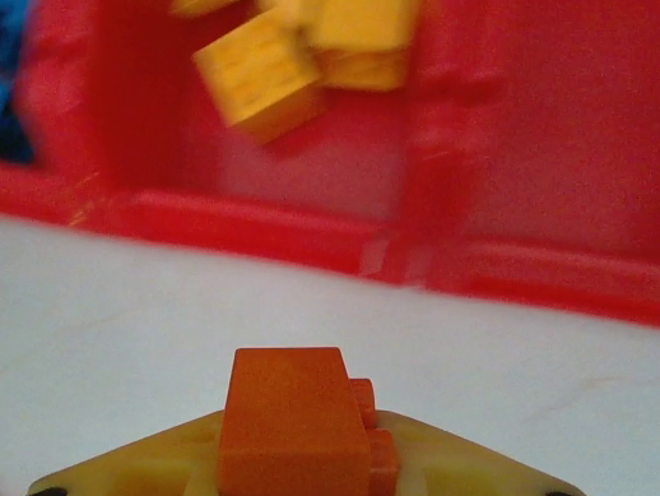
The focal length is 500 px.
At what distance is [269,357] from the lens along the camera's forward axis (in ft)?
0.282

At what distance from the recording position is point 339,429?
6.8 cm

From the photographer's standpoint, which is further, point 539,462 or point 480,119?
point 539,462

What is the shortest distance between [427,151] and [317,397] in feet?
0.275

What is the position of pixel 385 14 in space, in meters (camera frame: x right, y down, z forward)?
(0.018, -0.078, 0.170)

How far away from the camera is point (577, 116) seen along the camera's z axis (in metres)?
0.206

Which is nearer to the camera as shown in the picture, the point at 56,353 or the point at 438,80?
the point at 438,80

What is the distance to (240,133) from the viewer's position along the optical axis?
221 millimetres

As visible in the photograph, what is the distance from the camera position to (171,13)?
0.195m

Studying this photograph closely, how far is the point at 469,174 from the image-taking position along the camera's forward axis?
0.139 metres

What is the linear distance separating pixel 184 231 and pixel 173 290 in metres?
0.049

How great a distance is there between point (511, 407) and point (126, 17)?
0.207 metres

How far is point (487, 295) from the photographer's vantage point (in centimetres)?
17.6

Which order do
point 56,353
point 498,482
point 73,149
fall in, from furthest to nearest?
point 56,353 → point 73,149 → point 498,482

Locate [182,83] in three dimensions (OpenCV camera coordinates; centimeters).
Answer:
(-6.4, -7.1, 21.4)

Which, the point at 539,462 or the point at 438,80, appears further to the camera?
the point at 539,462

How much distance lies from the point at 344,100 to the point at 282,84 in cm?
4.4

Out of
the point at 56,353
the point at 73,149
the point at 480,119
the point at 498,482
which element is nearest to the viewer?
the point at 498,482

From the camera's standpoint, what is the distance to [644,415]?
0.661 ft

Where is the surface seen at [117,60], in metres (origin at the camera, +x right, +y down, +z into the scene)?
(-0.072, -0.064, 0.166)

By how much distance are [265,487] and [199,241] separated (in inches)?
5.30

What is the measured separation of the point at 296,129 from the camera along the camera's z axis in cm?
21.8

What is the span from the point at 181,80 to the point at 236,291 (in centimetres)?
9.4
